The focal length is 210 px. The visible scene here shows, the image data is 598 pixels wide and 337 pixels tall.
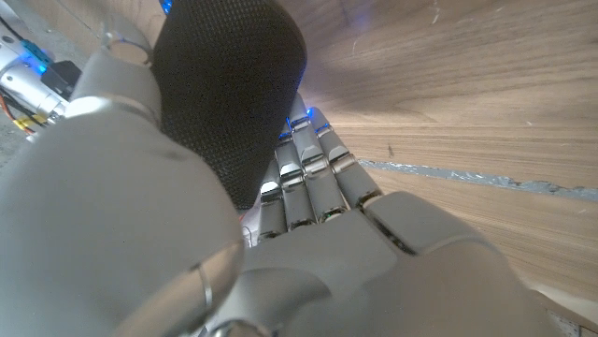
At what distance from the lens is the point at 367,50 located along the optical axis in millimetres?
170

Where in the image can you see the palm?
(122, 215)

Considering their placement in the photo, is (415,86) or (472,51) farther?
(415,86)

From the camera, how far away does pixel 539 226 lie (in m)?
0.23

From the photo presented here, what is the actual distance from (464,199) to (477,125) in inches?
4.73

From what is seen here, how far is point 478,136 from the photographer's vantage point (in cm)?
18.0

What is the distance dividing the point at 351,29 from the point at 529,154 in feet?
0.56

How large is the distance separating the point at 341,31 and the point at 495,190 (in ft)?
0.71

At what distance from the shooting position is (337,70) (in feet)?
0.66

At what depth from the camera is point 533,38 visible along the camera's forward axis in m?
0.12

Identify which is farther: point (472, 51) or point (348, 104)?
point (348, 104)

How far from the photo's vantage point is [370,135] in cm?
25.1

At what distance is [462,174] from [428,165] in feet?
0.11

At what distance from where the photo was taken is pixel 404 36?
0.487 feet

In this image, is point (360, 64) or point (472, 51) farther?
point (360, 64)

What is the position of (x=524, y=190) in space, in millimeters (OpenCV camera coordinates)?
(220, 15, 200)

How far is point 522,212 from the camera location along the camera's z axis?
22.4cm

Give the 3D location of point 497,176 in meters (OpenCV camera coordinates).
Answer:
(0.198, 0.003, 0.204)
